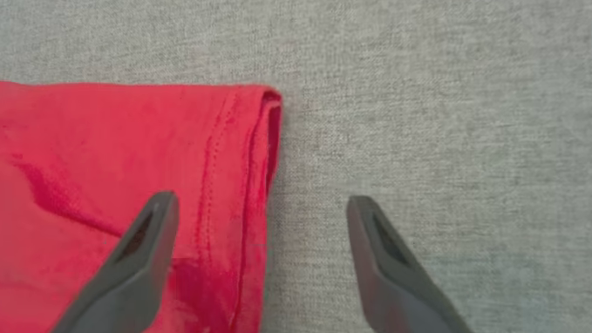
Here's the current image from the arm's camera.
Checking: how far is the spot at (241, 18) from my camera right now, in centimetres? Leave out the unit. 16.8
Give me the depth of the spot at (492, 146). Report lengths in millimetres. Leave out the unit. 138
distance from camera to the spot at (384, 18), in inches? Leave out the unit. 6.0
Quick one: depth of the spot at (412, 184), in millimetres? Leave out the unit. 143
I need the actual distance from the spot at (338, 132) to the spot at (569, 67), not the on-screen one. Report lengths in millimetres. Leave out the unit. 70
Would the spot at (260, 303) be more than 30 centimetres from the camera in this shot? No
